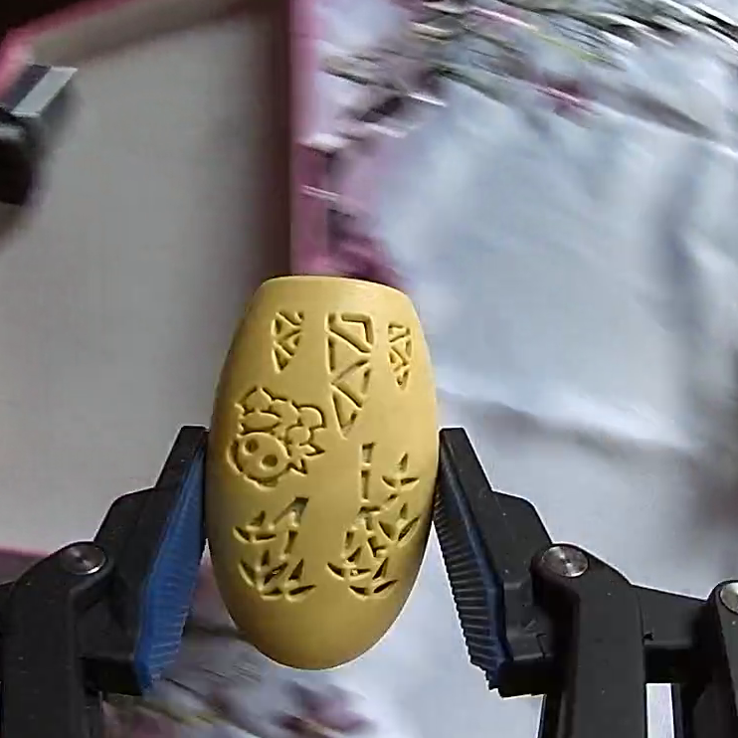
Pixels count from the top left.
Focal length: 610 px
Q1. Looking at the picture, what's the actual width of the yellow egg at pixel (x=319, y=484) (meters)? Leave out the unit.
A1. 0.040

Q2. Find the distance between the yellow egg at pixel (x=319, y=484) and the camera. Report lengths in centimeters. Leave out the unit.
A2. 9.7

